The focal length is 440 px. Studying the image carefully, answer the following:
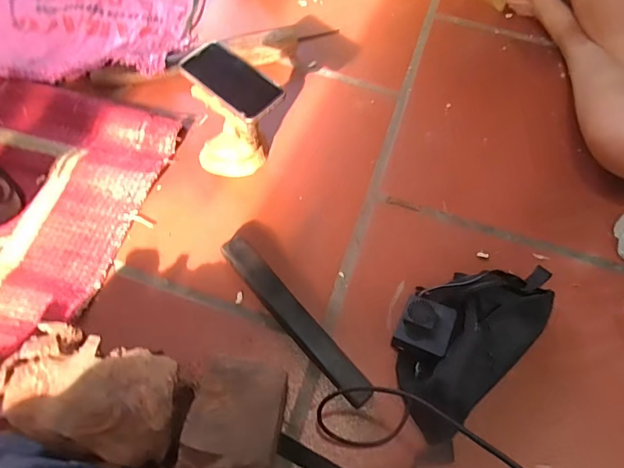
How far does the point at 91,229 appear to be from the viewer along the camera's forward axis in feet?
2.28

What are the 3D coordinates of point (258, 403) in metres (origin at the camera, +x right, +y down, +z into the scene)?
(-0.061, 0.194, 0.502)

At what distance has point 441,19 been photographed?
93.6 cm

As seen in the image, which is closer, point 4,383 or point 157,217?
point 4,383

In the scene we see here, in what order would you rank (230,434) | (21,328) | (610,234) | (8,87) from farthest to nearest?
1. (8,87)
2. (610,234)
3. (21,328)
4. (230,434)

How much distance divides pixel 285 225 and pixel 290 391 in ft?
0.83

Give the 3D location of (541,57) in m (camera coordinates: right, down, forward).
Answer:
(0.474, -0.364, 0.890)

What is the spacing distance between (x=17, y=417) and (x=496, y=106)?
2.884ft

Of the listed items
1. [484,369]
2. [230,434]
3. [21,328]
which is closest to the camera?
[230,434]

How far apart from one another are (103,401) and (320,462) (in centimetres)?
27.5

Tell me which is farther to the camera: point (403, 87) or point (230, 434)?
point (403, 87)

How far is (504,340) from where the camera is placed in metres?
0.57

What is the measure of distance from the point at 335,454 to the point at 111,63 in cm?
74.4

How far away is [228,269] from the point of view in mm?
680

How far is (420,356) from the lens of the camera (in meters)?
0.59

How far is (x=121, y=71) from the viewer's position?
2.615ft

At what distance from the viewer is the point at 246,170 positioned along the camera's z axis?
2.446ft

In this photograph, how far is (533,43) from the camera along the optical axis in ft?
2.96

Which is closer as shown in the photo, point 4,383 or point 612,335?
point 4,383

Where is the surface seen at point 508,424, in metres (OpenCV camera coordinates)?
(0.265, 0.257, 0.583)

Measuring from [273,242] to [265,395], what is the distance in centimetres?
24.9

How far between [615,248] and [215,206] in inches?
25.92

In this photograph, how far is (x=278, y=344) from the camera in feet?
2.06
